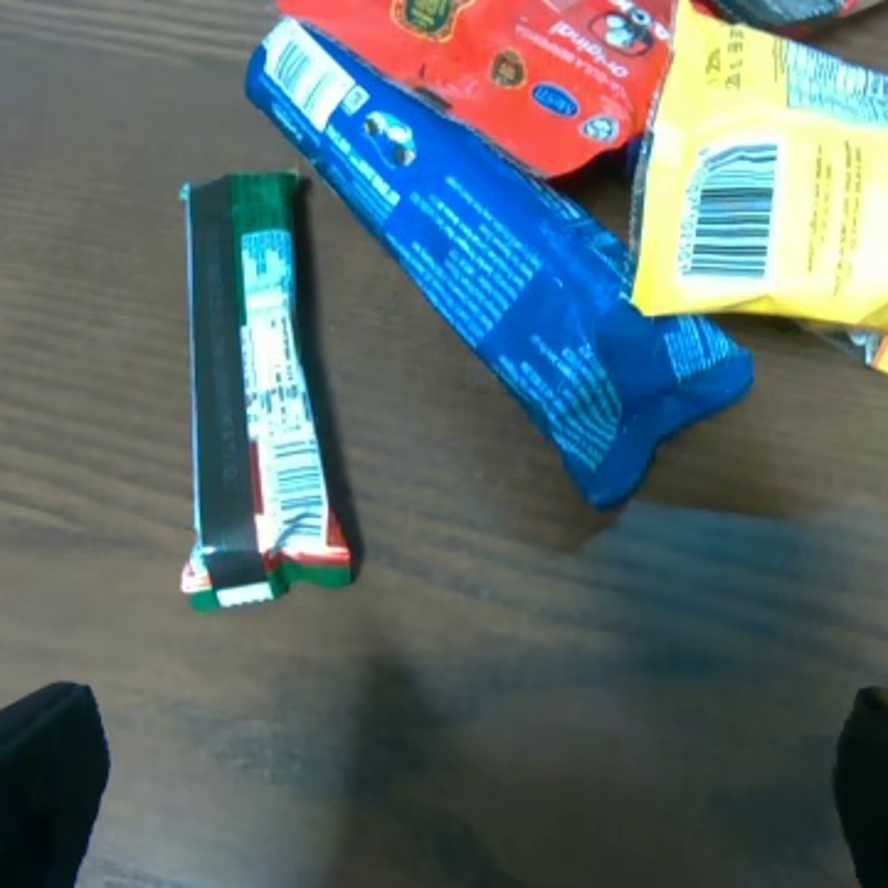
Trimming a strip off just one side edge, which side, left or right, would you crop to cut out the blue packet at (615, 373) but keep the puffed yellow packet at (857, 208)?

left

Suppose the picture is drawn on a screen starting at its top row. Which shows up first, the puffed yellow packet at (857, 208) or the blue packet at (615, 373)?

the puffed yellow packet

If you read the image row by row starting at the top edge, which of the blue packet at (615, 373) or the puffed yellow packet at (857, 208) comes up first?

the puffed yellow packet

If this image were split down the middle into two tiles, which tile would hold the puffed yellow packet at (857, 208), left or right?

right

